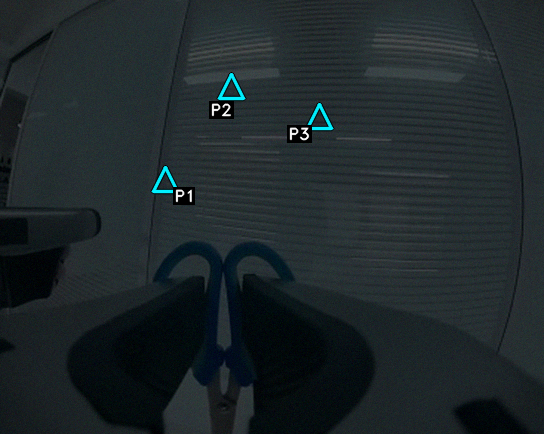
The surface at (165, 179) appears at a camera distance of 633 mm.
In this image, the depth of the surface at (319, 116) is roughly 573 mm.
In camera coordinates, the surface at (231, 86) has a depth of 595 mm.
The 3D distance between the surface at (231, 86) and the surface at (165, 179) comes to 361 mm.
